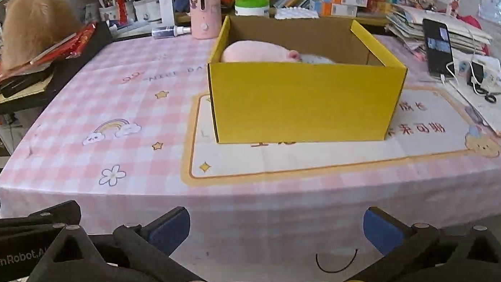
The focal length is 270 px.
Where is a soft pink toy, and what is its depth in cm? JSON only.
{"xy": [259, 51], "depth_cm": 32.0}
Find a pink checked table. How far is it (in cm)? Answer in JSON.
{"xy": [115, 92], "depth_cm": 46.7}
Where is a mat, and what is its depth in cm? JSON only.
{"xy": [321, 158], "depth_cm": 35.0}
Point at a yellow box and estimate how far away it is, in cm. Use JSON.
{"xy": [306, 100], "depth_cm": 32.4}
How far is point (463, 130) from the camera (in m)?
0.41
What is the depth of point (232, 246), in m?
0.36
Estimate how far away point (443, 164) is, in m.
0.35
